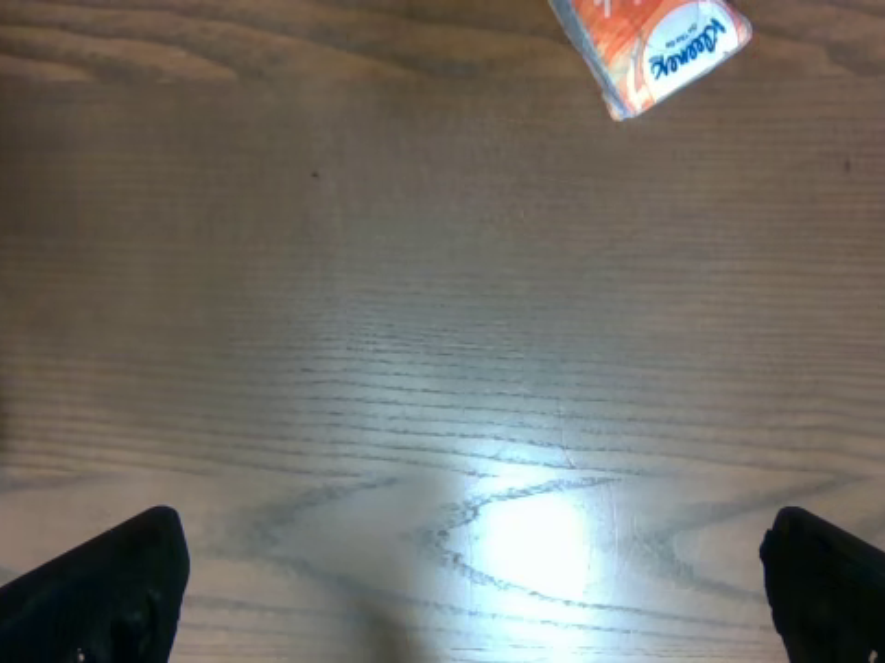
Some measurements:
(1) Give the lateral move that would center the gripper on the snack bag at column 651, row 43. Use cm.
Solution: right: 6.6
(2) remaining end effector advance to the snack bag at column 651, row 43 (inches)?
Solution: 6.5
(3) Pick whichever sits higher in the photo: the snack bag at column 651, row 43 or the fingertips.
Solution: the snack bag at column 651, row 43
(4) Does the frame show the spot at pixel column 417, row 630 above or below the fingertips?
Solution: below
